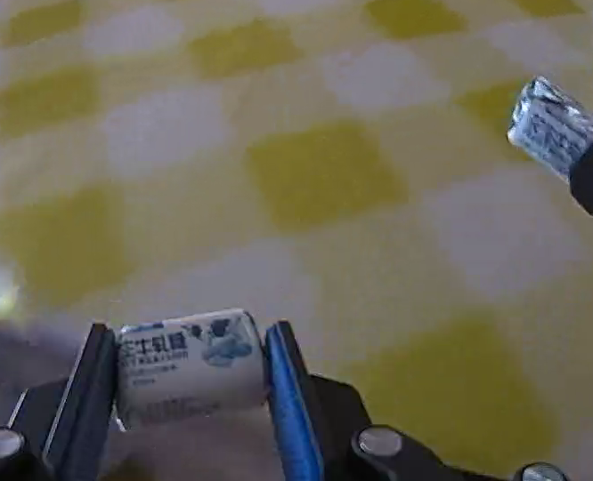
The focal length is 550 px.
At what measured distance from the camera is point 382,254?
0.206 meters

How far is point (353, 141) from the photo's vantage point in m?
0.248

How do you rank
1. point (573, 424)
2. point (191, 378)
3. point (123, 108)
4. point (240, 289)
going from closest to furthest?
point (191, 378)
point (573, 424)
point (240, 289)
point (123, 108)

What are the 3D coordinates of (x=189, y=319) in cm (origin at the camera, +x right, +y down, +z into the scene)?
(-2.5, 1.9, 12.5)

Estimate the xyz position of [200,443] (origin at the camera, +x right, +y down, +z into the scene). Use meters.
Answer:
(-0.038, 0.087, 0.219)

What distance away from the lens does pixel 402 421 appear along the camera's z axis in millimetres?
163

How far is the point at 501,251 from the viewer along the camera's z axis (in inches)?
8.11

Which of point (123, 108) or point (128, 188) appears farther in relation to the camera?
point (123, 108)

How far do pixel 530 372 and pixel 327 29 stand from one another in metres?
0.233

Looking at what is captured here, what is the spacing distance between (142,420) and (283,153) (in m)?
0.154

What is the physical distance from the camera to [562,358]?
0.175 metres

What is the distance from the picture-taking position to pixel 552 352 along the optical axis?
0.176 meters

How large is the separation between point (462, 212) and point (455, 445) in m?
0.098

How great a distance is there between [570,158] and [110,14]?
32.7 centimetres

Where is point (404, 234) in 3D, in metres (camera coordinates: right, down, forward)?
(0.043, -0.002, 0.212)

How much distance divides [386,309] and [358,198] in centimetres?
5.4

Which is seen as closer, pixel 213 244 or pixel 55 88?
pixel 213 244

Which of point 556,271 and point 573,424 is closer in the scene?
point 573,424

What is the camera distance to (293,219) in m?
0.218

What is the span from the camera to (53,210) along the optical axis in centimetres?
22.3

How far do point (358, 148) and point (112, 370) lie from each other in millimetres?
167

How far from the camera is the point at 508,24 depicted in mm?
328

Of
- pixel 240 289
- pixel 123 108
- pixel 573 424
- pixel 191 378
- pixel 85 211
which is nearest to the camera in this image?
pixel 191 378
